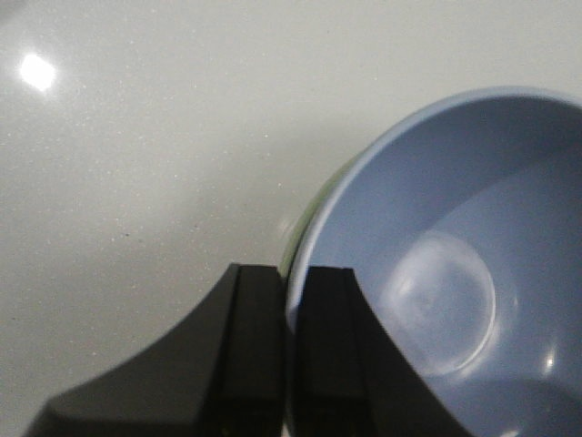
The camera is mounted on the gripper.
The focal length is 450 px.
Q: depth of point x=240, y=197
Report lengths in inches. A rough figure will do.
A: Approx. 7 inches.
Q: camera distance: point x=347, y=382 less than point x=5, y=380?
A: Yes.
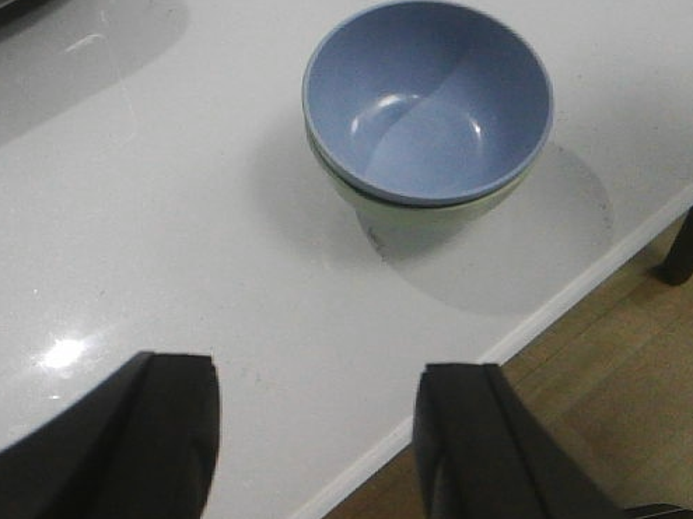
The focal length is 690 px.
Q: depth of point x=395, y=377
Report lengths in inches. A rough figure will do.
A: Approx. 14 inches.
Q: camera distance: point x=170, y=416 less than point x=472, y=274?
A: Yes.
